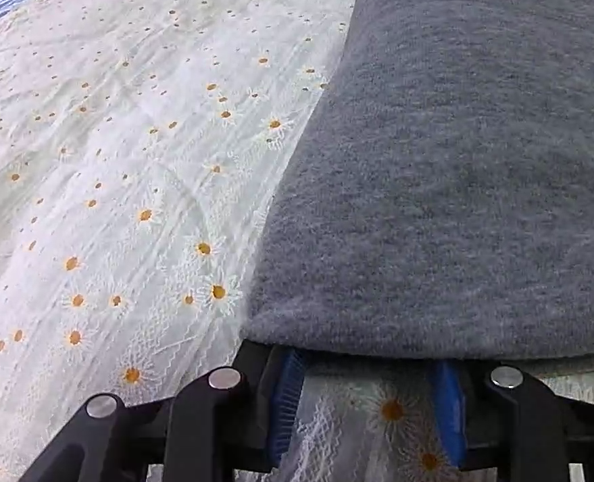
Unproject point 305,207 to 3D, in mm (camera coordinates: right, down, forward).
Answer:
(2, -8, 106)

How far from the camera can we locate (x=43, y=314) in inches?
4.97

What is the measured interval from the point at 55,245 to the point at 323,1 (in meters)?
0.281

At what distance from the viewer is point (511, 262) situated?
90 mm

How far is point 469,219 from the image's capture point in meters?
0.093

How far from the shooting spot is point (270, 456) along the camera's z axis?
0.072 m

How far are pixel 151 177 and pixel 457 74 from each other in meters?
0.127

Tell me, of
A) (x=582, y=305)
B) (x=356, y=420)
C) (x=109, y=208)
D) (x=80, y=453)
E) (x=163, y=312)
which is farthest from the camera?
(x=109, y=208)

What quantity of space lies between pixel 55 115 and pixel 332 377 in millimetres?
214

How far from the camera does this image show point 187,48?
0.824ft

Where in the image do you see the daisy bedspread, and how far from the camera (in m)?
(30,150), 0.191 m

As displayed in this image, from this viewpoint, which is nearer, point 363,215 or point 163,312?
point 363,215

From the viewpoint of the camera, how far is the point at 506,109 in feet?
0.321

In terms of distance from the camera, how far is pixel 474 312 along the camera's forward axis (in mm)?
87

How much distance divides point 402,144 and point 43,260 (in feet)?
0.447

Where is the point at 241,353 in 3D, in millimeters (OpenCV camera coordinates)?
(-13, 26, 95)

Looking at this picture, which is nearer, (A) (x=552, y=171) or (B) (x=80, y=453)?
(B) (x=80, y=453)

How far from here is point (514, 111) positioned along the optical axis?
97 mm
